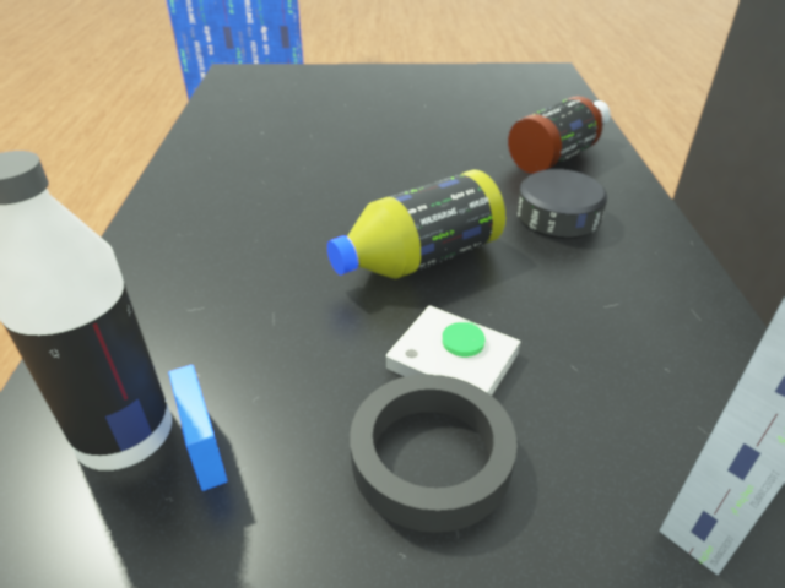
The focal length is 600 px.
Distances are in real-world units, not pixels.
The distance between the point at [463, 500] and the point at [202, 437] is 15.3cm.
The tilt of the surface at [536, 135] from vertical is 0°.
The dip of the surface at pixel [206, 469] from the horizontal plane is 90°.
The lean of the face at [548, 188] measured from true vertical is 90°.
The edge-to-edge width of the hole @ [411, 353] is 1.1cm.
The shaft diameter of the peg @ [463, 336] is 3.3cm.
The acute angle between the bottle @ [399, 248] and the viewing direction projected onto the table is 58°.
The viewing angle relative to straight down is 51°.
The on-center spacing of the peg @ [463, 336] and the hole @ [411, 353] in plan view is 4.1cm.
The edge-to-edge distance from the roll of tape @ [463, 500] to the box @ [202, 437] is 7.8cm.
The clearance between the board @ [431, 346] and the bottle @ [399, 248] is 4.2cm.
